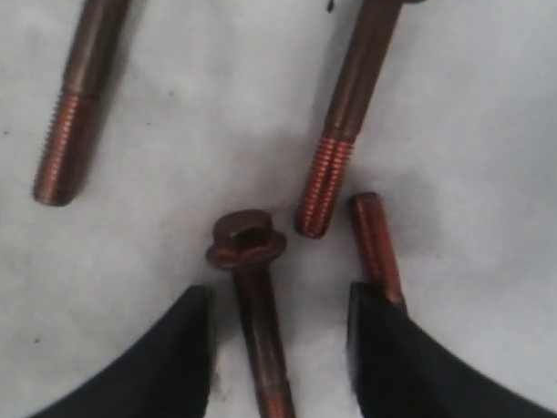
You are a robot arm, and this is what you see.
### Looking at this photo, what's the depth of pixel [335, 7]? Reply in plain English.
The camera is 11 cm from pixel [335, 7].

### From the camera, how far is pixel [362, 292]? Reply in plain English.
Close to 11 cm.

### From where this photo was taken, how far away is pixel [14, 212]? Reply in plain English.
Maybe 11 cm.

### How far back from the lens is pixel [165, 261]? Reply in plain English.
I'd estimate 12 cm.

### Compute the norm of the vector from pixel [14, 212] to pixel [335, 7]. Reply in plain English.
About 9 cm apart.

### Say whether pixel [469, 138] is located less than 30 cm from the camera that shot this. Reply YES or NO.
YES

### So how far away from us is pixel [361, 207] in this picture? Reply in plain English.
Somewhere near 11 cm.

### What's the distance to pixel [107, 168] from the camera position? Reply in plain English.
Maybe 11 cm.

